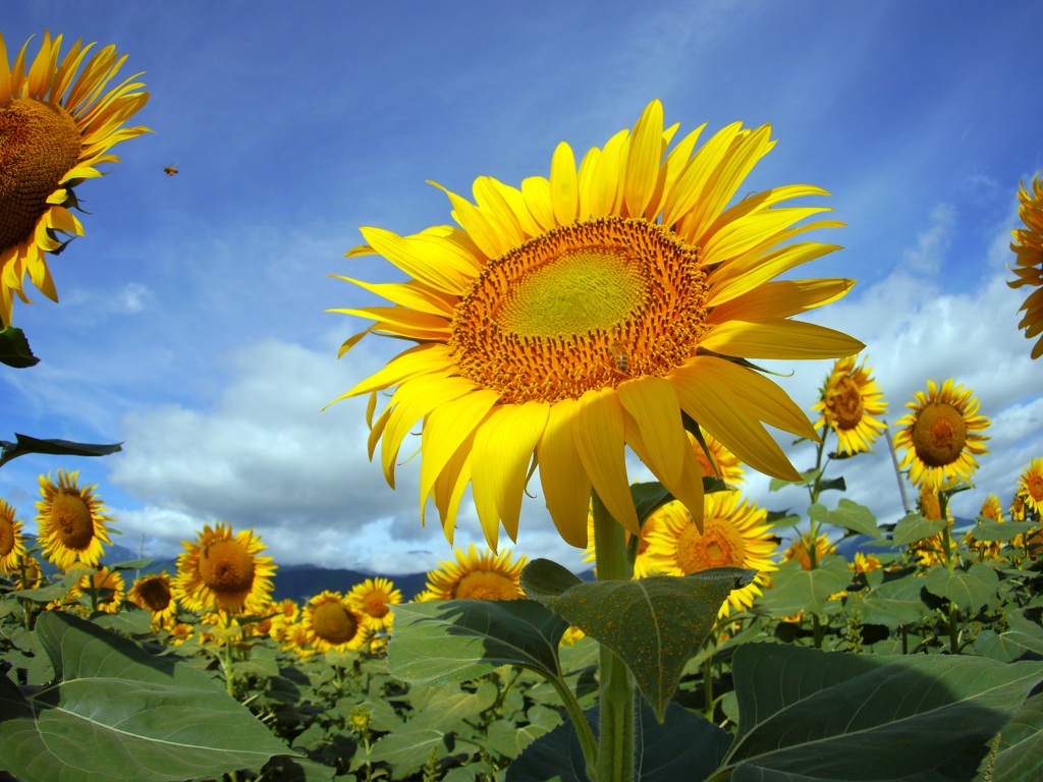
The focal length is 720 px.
farther from lens, the yellow petal at <778, 341> or the sunflower center disc at <580, 310>: the sunflower center disc
the spot at <428, 656> observed depth: 37 cm
depth order the spot at <433, 337> vs the spot at <545, 435> - farther: the spot at <433, 337>
the spot at <678, 237> depth: 40 cm
direct distance the sunflower center disc at <580, 310>–the yellow petal at <778, 341>: 12 cm
